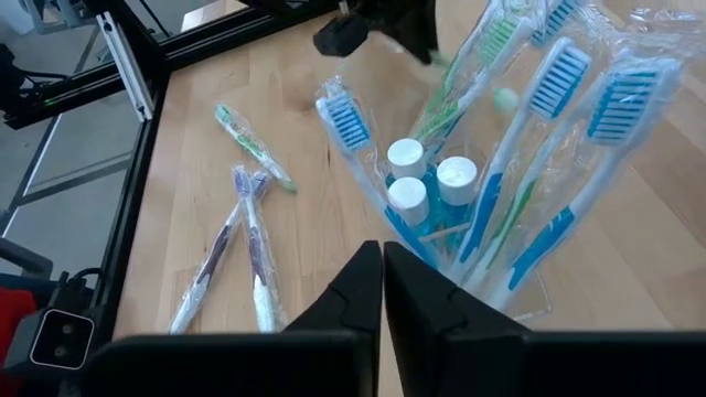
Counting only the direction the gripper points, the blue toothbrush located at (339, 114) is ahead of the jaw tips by 6.9cm.
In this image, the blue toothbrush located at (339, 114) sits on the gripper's left.
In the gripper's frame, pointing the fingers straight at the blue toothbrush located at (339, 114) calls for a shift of 1.6cm to the left and 3.3cm up.
